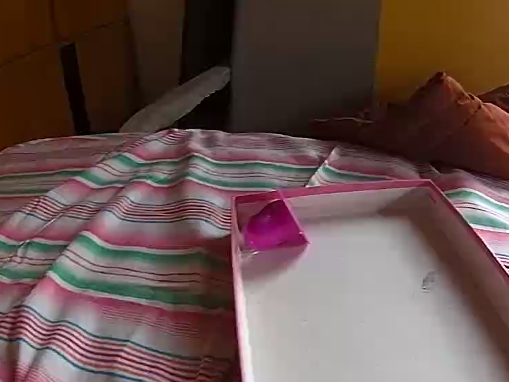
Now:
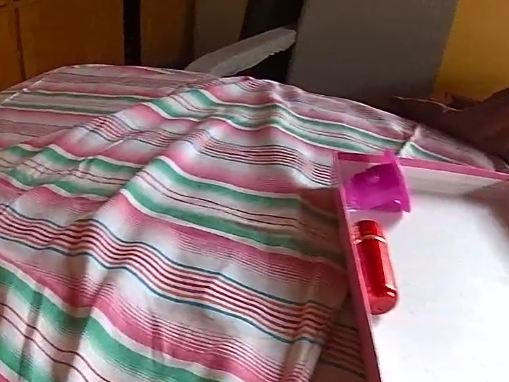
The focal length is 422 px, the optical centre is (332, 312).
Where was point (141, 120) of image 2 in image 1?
[72, 195]
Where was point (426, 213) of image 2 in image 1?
[335, 239]
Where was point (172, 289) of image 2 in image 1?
[89, 361]
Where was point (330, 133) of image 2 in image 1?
[244, 173]
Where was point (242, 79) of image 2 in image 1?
[165, 133]
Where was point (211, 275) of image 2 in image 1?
[121, 343]
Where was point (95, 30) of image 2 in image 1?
[38, 102]
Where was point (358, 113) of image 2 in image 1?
[275, 146]
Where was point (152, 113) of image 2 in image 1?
[81, 185]
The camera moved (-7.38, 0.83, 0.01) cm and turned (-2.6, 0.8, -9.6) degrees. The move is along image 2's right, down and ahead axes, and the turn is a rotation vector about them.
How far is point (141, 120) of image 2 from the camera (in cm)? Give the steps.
In image 1: (72, 195)
Lens distortion: too large to triangulate
Estimated depth ≈ 42.0 cm
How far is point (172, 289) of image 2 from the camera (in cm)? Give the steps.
In image 1: (89, 361)
Lens distortion: too large to triangulate
Estimated depth ≈ 26.3 cm
